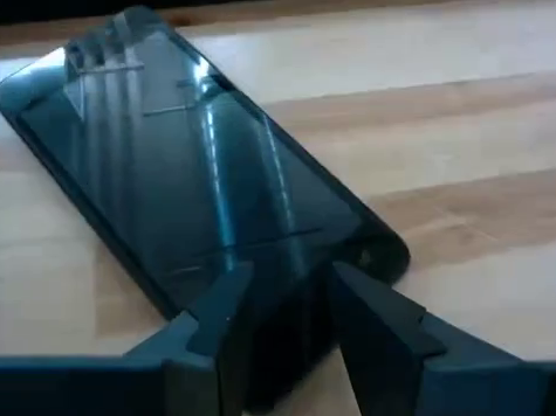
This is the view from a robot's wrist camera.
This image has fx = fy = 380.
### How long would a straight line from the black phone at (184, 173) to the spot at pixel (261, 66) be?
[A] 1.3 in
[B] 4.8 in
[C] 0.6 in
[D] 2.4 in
[D] 2.4 in

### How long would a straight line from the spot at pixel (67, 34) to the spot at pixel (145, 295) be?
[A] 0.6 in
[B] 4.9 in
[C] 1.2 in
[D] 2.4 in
[B] 4.9 in

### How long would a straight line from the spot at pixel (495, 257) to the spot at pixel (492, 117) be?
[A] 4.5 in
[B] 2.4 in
[B] 2.4 in

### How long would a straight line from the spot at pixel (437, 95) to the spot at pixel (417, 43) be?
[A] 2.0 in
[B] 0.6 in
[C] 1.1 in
[C] 1.1 in

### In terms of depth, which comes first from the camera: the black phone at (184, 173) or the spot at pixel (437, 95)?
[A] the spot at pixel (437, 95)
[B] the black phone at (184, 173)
[B] the black phone at (184, 173)

